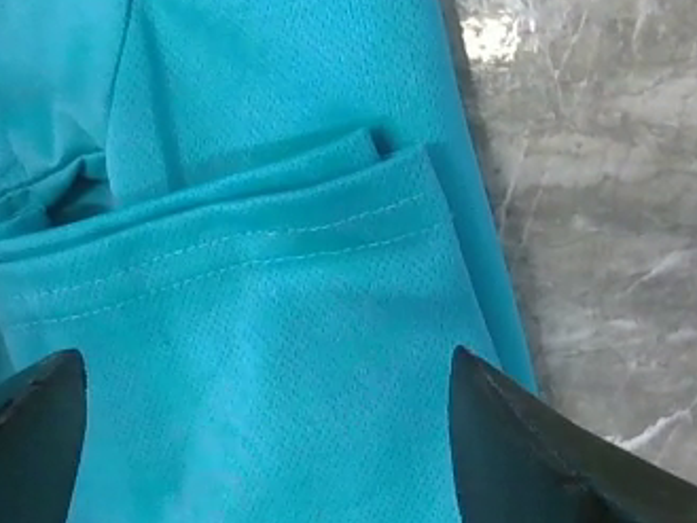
With 14 centimeters more along my pointing direction, would I still be short of the teal cloth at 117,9? (Y/N)
N
Does reaching the teal cloth mean moving the hand left or right?
left
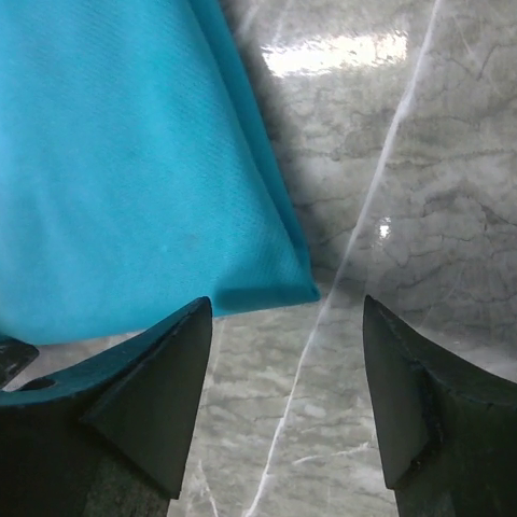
With 6 centimeters more along my pointing direction, would I still be short of the teal cloth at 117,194? (Y/N)
N
Does reaching the teal cloth mean moving the hand left or right?
left
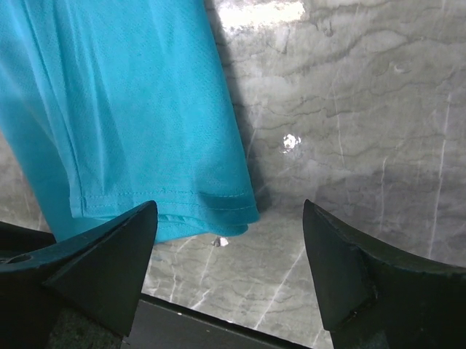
With 10 centimeters more along my pointing direction, would I still be short of the teal cloth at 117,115? (Y/N)
N
Does reaching the teal cloth mean moving the hand left or right?
left
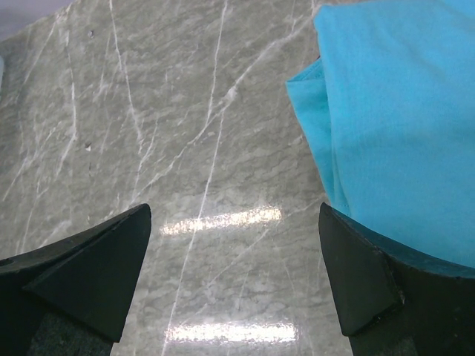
With 3.3 centimeters more along my pointing direction, would I still be short of the teal cloth at 383,104? (Y/N)
Y
Does reaching the teal cloth at 383,104 mean moving the hand left or right?
right
